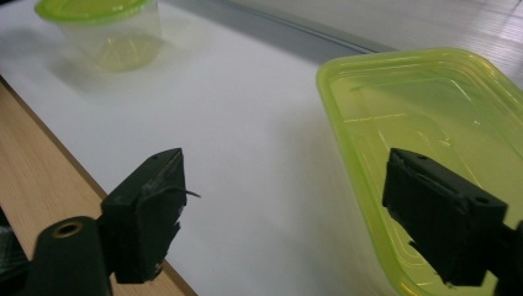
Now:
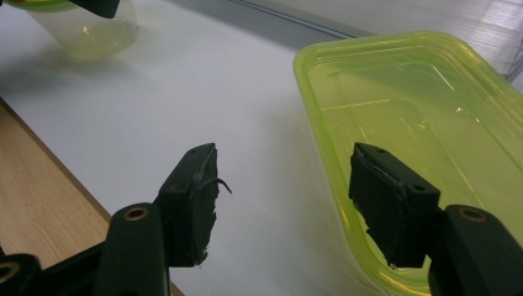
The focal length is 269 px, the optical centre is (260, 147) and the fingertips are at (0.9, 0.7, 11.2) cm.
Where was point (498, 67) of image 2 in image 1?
[520, 84]
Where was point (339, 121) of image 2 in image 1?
[361, 133]
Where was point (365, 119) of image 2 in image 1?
[386, 131]
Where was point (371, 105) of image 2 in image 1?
[391, 118]
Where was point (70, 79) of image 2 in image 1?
[92, 90]
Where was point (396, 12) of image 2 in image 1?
[414, 27]
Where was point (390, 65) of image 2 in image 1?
[411, 81]
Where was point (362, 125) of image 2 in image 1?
[383, 137]
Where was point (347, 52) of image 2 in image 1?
[369, 67]
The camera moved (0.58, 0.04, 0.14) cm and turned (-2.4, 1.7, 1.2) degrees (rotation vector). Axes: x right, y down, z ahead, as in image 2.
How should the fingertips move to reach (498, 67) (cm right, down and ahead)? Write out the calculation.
Same point in image 1: (520, 84)
Lens distortion: small
Without the rotation = (520, 84) rotated by (2.4, -1.7, -1.2) degrees = (506, 69)
Shift in x = 506 - 498 = 8 px, too small to triangulate
Depth ≈ 20.5 cm
Right of the camera ≈ 18.3 cm
Down from the camera ≈ -6.2 cm
From the fingertips = (right, down, depth) - fingertips = (18.3, -6.2, 20.5) - (0.9, 0.7, 11.2) = (17.4, -6.9, 9.3) cm
Would closing now pinch that exact spot? no
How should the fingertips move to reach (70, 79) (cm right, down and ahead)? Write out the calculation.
Same point in image 1: (92, 90)
Lens distortion: small
Without the rotation = (92, 90) rotated by (2.4, -1.7, -1.2) degrees = (78, 81)
Shift in x = 78 - 70 = 8 px, too small to triangulate
Depth ≈ 25.5 cm
Right of the camera ≈ -18.2 cm
Down from the camera ≈ -6.5 cm
From the fingertips = (right, down, depth) - fingertips = (-18.2, -6.5, 25.5) - (0.9, 0.7, 11.2) = (-19.1, -7.2, 14.3) cm
Would closing now pinch that exact spot? no
